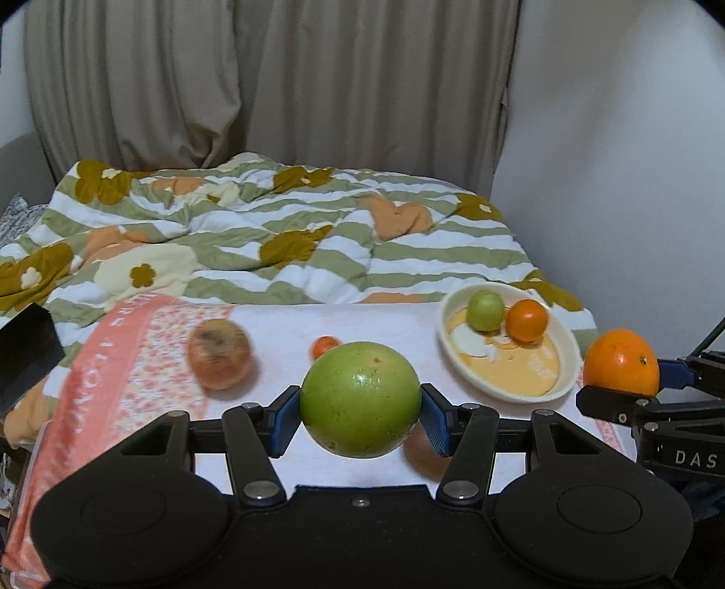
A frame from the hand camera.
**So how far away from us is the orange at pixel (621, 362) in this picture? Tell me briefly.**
The camera is 14.2 centimetres from the orange at pixel (621, 362).

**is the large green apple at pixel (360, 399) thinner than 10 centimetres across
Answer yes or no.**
yes

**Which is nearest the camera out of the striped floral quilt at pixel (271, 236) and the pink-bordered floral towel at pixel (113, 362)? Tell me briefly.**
The pink-bordered floral towel is nearer the lens.

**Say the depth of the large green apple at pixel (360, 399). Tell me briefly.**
Somewhere near 12.1 centimetres.

